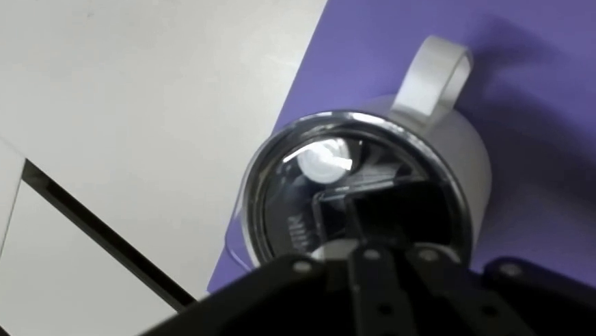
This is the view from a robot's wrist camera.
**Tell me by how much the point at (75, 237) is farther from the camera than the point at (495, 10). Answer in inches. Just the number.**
6.0

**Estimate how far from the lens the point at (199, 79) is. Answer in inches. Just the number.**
12.4

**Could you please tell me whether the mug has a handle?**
Yes, the mug has a handle.

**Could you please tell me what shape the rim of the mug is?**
The rim of the mug is round.

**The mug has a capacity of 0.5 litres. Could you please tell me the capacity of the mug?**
0.5 litres

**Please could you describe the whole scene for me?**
A white mug with a handle and a see-through lid stands on a purple surface, seen from above. A pale surface with a dark strip is on the left, and dark gripper parts reach in from the bottom edge.

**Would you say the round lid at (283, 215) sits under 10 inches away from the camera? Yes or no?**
yes

